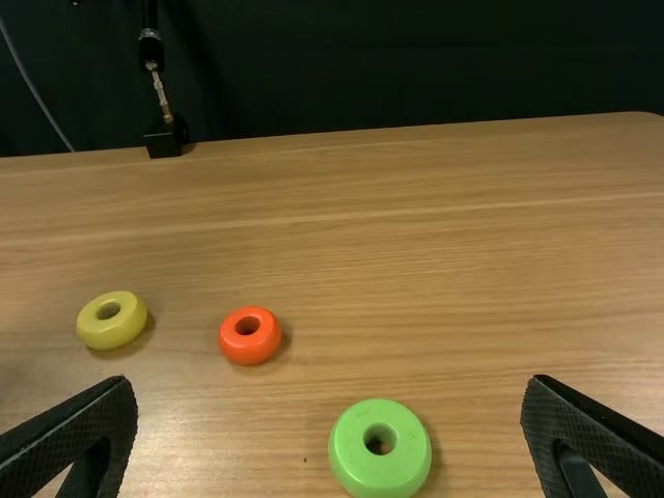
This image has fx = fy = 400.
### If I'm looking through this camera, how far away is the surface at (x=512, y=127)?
Approx. 57.3 cm.

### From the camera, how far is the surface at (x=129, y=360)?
Approx. 28.7 cm.

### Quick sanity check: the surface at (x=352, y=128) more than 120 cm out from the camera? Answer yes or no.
No.

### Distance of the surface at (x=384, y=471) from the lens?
Approx. 19.5 cm.

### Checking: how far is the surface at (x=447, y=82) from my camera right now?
Approx. 63.6 cm.

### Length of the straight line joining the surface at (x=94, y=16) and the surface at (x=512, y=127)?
Approx. 65.1 cm.

